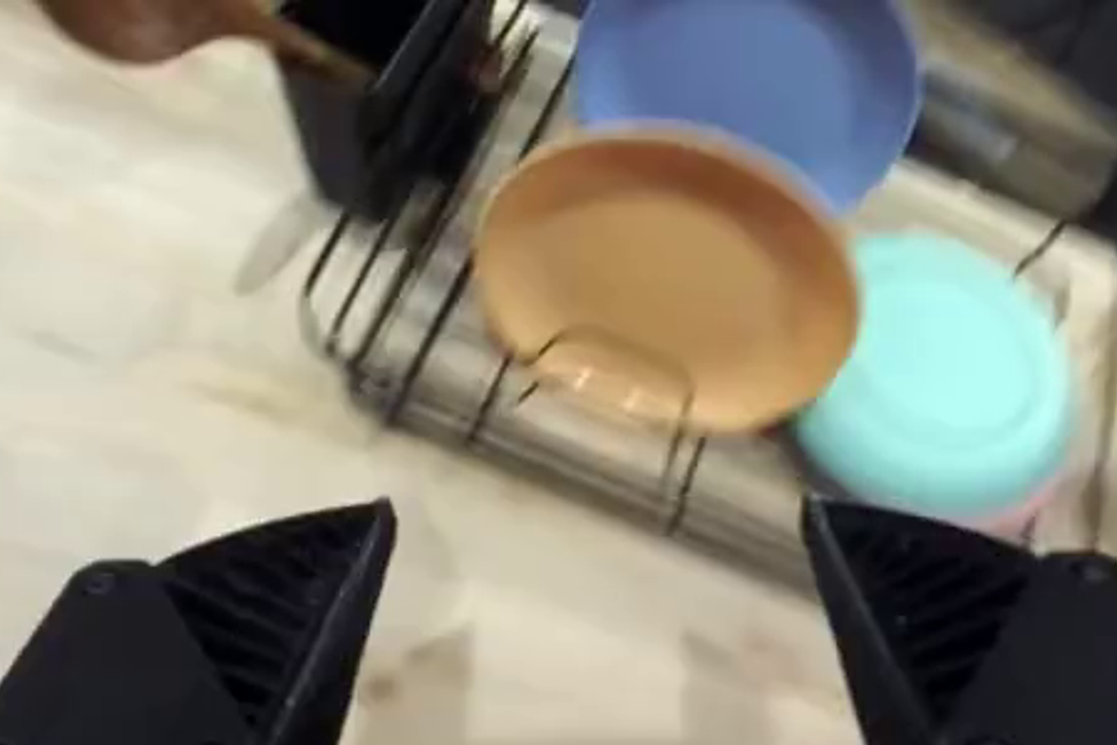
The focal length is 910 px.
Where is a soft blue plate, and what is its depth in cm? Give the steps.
Pixel: (790, 73)
Opposite edges: (574, 106), (917, 106)
Apparent span = 917 - 574 = 343 px
True span: about 17.7 cm
Depth = focal length * true span / apparent span = 910 * 17.7 / 343 = 47.0 cm
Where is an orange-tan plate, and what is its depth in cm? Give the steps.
Pixel: (663, 271)
Opposite edges: (489, 203), (849, 347)
Apparent span = sqrt((849 - 489)^2 + (347 - 203)^2) = 388 px
True span: about 17.6 cm
Depth = focal length * true span / apparent span = 910 * 17.6 / 388 = 41.3 cm
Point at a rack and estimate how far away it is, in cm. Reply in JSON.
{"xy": [708, 487], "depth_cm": 48.4}
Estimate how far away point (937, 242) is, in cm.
50.4
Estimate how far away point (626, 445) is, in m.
0.480
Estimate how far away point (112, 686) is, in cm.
13.0
